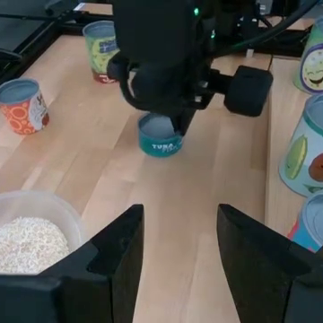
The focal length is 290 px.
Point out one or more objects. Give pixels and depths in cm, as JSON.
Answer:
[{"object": "table", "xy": [163, 193], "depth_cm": 36.3}]

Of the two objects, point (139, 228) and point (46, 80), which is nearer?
point (139, 228)

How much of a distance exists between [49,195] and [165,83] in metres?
0.17

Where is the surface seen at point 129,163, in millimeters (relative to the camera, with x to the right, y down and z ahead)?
(-44, 3, 396)

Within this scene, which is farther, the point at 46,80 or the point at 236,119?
the point at 46,80

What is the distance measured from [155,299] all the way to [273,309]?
23.9 centimetres

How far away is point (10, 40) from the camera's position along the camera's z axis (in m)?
2.41

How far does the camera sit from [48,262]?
0.29 meters

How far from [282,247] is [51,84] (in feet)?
1.75

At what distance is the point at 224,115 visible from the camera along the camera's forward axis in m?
0.46

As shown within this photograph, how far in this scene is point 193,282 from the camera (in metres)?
0.29

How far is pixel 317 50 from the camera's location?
376 mm

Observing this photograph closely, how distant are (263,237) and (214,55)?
0.871 feet

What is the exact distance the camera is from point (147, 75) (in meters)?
0.27

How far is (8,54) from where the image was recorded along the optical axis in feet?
1.74

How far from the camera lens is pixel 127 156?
1.328 ft

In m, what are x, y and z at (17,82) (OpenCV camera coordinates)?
(-0.214, -0.118, 0.423)

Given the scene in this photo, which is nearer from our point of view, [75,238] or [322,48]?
[75,238]
